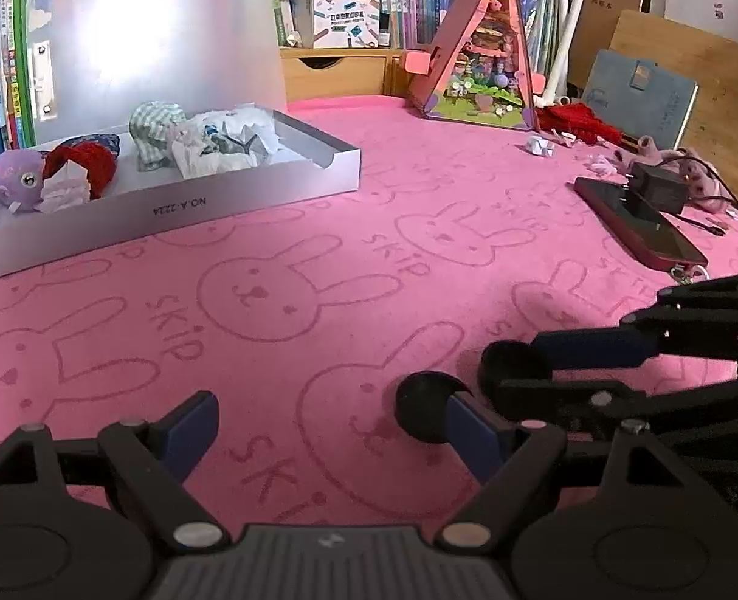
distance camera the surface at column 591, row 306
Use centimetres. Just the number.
26.0
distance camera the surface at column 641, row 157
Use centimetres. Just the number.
50.2
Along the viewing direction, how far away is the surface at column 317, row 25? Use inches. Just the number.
22.1
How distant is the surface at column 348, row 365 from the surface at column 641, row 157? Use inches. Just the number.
20.7
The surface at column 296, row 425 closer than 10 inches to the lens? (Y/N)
Y
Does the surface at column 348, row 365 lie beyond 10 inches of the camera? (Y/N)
N
